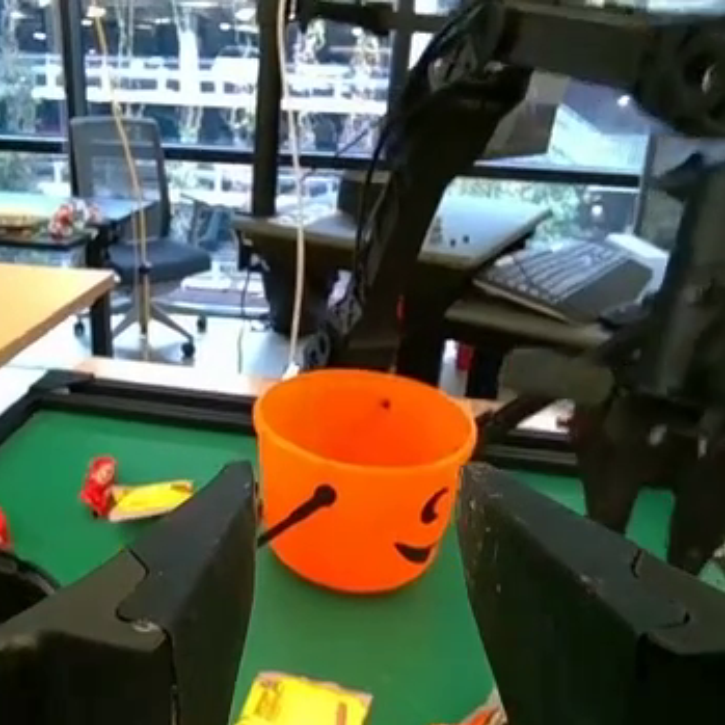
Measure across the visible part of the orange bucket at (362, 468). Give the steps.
True size ~ 19.8 cm
Edge pixels: (364, 370), (364, 593)
Size in pixels = 593 - 370 = 223 px
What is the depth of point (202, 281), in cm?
353.7
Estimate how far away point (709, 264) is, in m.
0.310
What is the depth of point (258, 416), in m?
0.531
